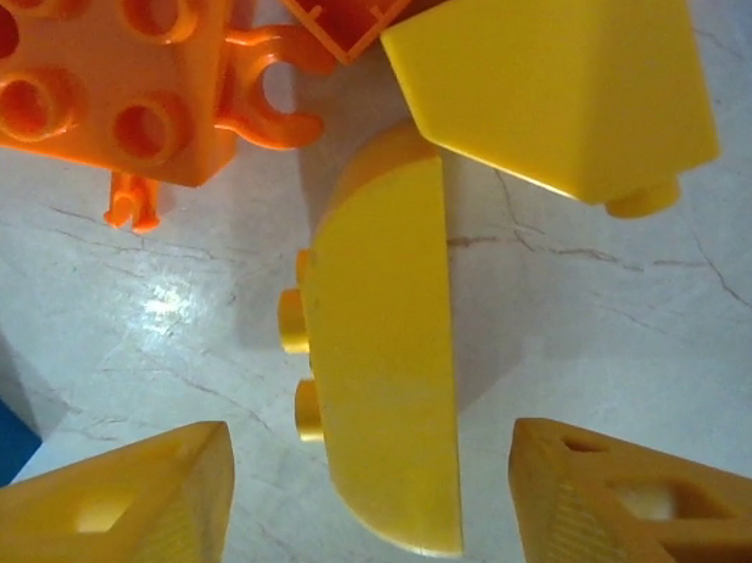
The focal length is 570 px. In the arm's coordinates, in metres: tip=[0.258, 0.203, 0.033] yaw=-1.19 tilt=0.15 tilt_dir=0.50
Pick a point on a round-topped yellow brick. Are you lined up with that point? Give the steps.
Round-topped yellow brick: at (383, 366)
Spot straight below the gripper: (370, 451)
Error right in the image: about 0.002 m
Error up in the image: about 0.021 m
Image right, in the arm's axes = (cos(yaw), sin(yaw)) = (cos(-1.19), sin(-1.19)) = (0.372, -0.928)
Image up, in the arm's axes = (-sin(yaw), cos(yaw)) = (0.928, 0.372)
Move = error right * image right + error up * image up = 0.002 * (0.372, -0.928) + 0.021 * (0.928, 0.372) = (0.020, 0.006) m
New position = tip + move = (0.258, 0.203) + (0.020, 0.006) = (0.278, 0.209) m
Distance to move = sqrt(0.020^2 + 0.006^2) = 0.021 m
Lined up (within 0.02 m)? 0.021 >= 0.02, so no
